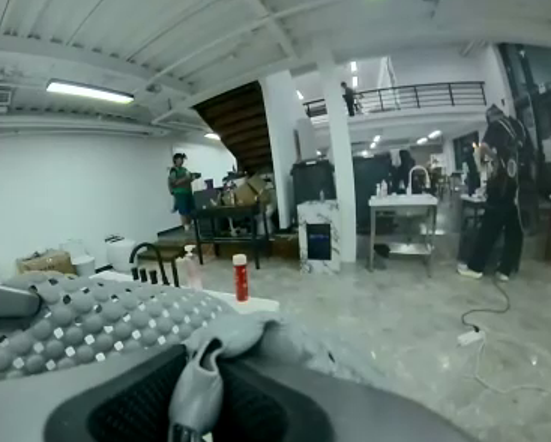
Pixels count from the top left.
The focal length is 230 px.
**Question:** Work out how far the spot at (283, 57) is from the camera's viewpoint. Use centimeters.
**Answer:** 290.7

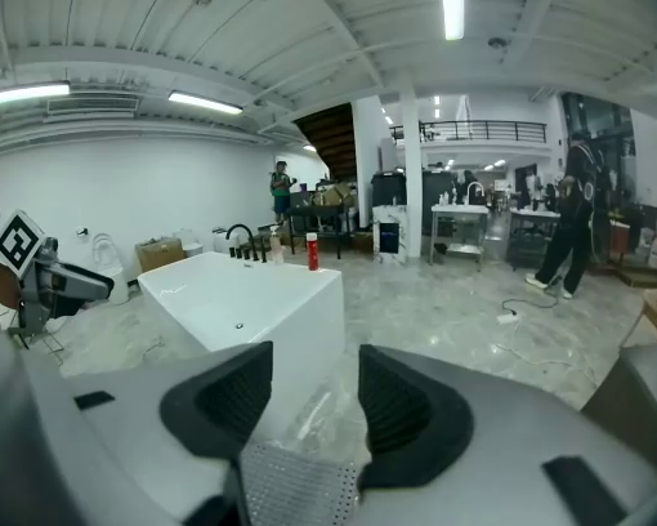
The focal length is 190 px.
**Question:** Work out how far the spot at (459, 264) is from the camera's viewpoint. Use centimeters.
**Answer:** 242.8

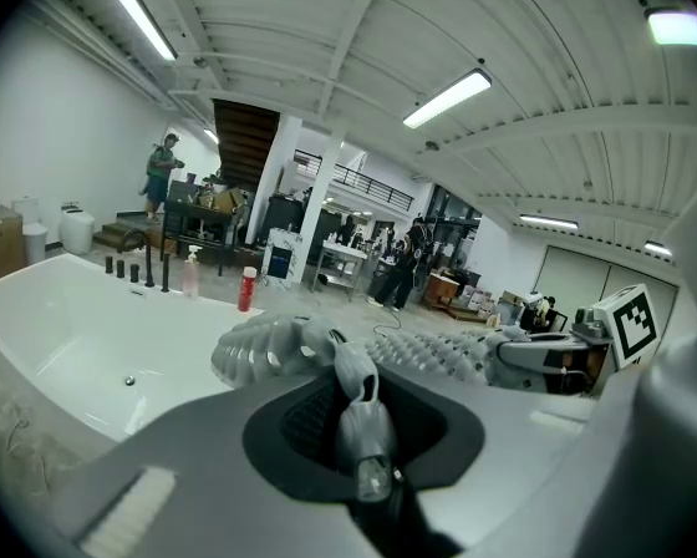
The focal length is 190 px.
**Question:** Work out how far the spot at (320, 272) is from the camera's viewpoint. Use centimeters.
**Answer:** 315.7

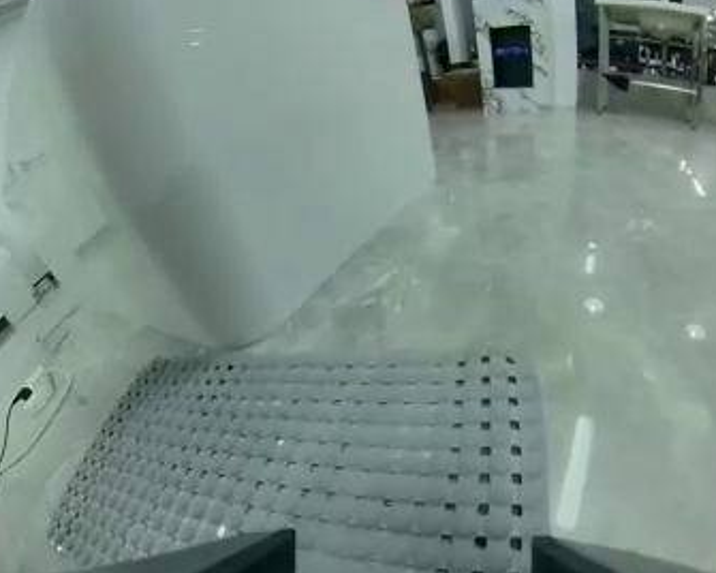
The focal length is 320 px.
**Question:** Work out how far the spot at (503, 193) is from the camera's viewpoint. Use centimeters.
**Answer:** 77.0

